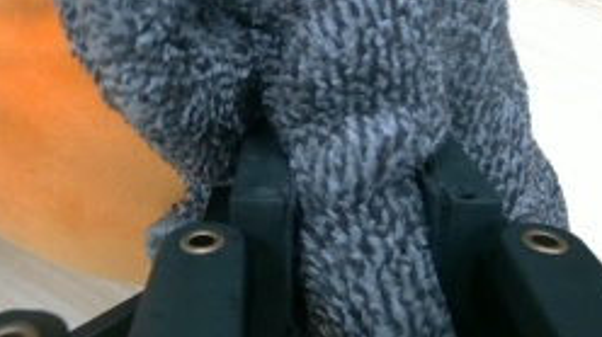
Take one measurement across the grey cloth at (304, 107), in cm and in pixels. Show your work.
Physical size: about 6.5 cm
Opposite edges: (153, 147), (512, 53)
Apparent size = sqrt((512 - 153)^2 + (147 - 53)^2) = 371 px
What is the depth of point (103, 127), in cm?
9.4
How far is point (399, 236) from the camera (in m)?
0.07
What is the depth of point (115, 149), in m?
0.10
